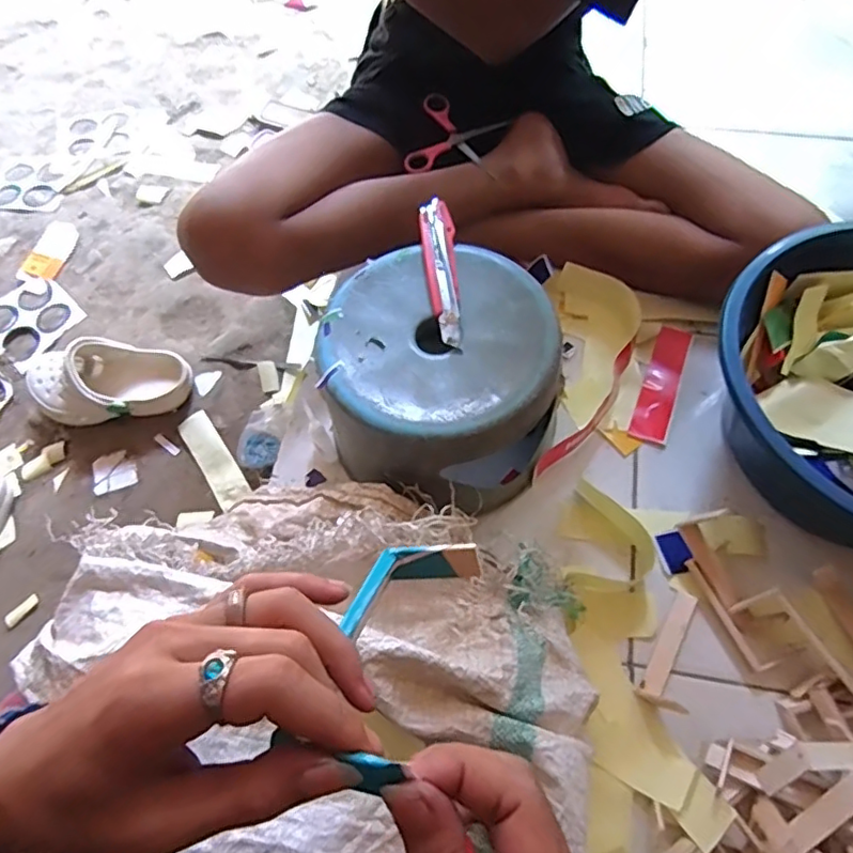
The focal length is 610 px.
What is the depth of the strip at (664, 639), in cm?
57.3
